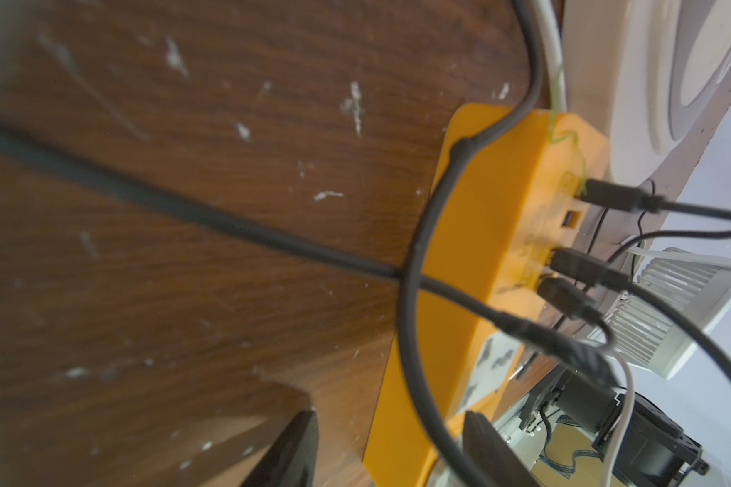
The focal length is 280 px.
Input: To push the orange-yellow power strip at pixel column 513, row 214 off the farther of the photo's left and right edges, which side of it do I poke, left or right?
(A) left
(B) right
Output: B
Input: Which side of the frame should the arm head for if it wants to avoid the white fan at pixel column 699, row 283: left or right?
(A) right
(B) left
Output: B
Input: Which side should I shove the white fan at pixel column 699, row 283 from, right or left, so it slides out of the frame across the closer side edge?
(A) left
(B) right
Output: A
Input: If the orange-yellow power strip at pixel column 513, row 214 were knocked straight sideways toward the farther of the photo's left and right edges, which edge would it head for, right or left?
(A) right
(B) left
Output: B
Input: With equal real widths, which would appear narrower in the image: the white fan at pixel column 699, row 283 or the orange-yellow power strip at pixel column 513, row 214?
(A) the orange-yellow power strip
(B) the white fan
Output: B
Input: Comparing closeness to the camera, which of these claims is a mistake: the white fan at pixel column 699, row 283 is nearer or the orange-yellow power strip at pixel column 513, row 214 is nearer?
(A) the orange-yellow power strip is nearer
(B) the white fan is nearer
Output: B
